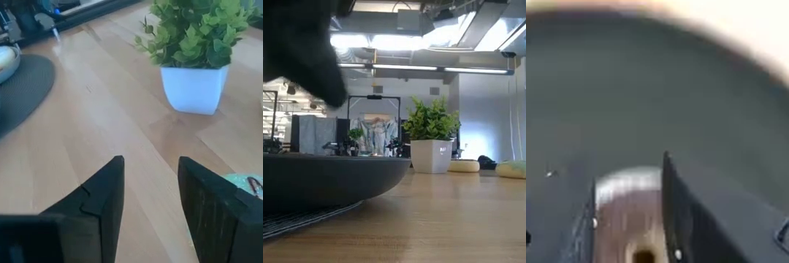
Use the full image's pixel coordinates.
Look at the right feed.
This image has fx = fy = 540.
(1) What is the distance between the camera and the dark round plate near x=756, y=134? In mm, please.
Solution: 192
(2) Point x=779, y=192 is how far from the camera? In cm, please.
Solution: 19.4
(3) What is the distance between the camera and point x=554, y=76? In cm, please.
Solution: 17.7
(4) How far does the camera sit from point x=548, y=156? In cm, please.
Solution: 17.6
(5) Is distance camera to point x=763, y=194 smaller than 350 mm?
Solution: yes
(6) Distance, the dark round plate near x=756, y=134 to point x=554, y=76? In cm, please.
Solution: 7.2
